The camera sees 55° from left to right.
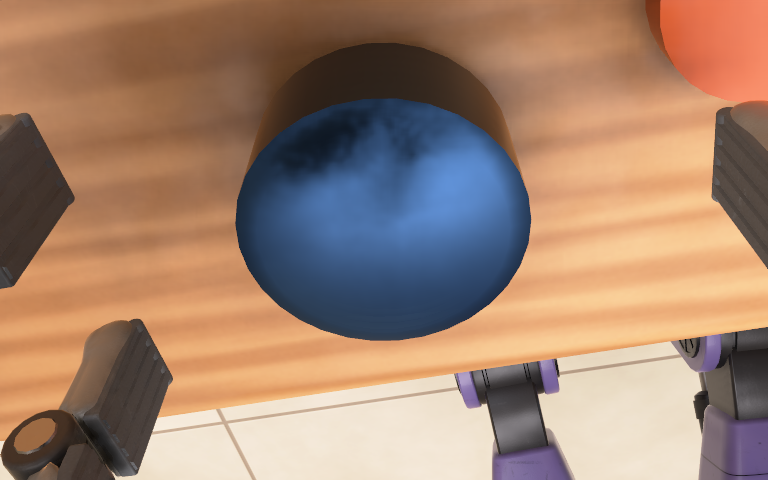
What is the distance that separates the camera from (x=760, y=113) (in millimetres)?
133

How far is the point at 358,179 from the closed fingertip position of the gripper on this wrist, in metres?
0.010

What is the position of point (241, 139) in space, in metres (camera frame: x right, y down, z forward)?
(-0.036, -0.026, 0.186)

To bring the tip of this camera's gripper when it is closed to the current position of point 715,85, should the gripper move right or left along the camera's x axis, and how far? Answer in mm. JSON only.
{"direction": "right", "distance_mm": 72}

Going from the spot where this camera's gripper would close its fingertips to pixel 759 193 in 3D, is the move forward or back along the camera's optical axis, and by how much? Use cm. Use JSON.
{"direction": "back", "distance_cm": 2.7}

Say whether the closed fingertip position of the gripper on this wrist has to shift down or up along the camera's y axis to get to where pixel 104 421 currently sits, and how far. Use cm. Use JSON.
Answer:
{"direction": "down", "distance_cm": 4.4}

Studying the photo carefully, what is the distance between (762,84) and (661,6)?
0.032 m

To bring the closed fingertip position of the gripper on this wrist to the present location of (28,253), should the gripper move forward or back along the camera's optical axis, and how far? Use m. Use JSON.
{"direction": "back", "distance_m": 0.022}

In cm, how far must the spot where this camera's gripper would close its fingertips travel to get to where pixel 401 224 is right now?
0.7

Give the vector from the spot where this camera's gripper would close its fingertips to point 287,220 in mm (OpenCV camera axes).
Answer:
(-24, 2, 5)

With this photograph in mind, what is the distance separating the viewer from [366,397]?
1.383 metres

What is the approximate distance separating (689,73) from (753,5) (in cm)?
1.8

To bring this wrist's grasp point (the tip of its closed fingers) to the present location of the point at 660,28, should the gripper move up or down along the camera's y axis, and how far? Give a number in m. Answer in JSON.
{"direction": "up", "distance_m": 0.039}

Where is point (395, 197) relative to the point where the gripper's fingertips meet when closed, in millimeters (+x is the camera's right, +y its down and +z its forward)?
(0, -2, 2)

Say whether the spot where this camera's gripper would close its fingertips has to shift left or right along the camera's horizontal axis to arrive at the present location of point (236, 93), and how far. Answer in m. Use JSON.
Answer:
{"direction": "left", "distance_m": 0.039}

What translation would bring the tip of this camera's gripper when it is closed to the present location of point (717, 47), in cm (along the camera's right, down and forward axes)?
(7.1, -3.6, 0.6)

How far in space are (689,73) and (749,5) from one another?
0.058 feet

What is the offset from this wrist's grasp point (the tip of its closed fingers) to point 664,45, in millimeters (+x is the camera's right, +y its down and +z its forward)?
(59, -36, 6)

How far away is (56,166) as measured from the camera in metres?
0.146

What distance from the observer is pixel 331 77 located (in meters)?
0.158
